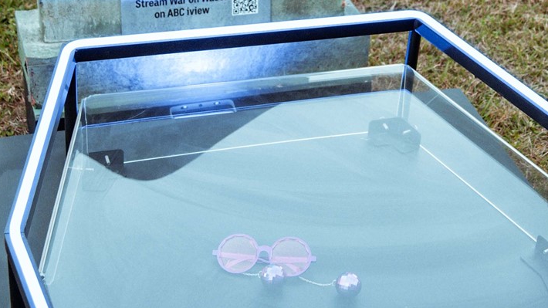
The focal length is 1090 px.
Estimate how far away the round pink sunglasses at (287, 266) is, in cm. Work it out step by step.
Edge pixels: (214, 252), (359, 277)
Real size ≈ 32.7 cm
Size in pixels = sqrt((359 - 214)^2 + (277 - 252)^2) = 147 px
Distance = focal length * real size / size in pixels = 1090 * 32.7 / 147 = 242.5 cm
